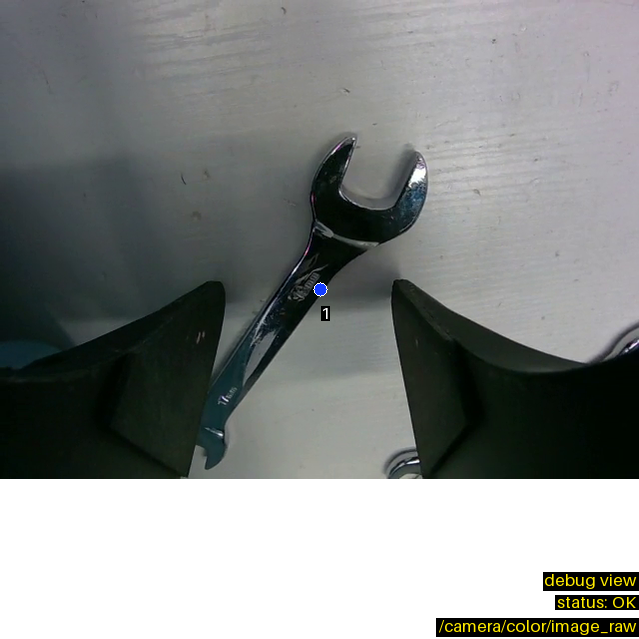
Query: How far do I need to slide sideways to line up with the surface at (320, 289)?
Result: From here, 0.5 centimetres right.
